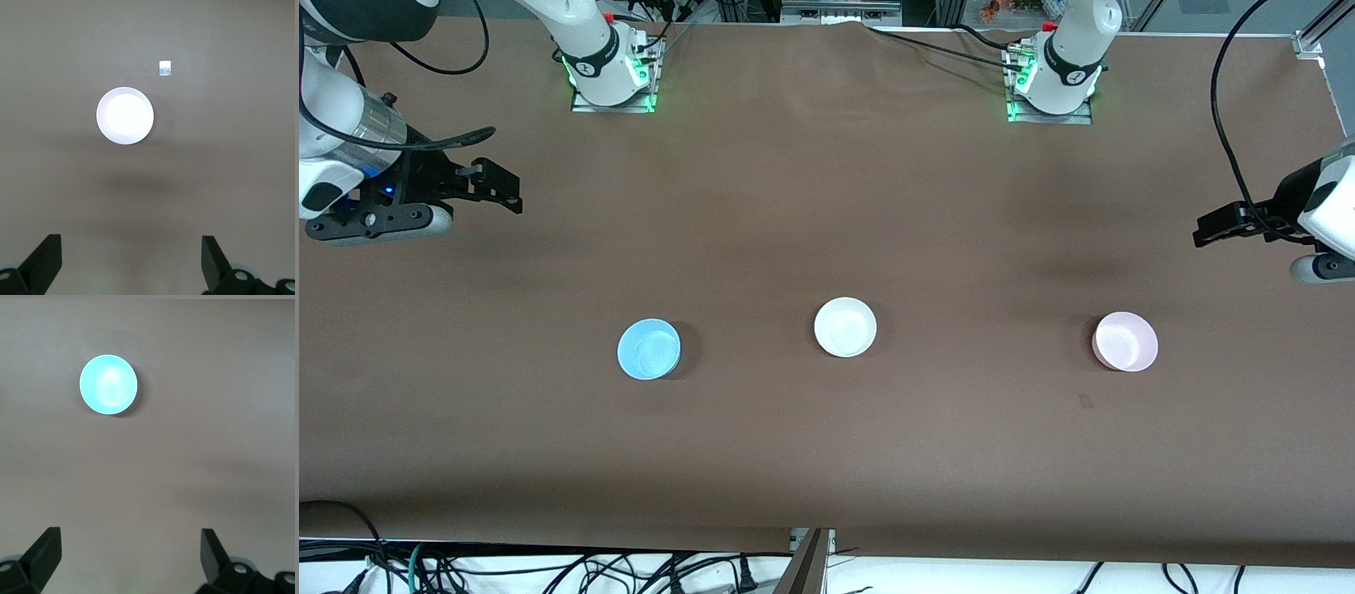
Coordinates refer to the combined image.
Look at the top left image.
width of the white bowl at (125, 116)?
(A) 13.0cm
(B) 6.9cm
A
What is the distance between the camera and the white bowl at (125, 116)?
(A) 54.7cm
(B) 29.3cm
A
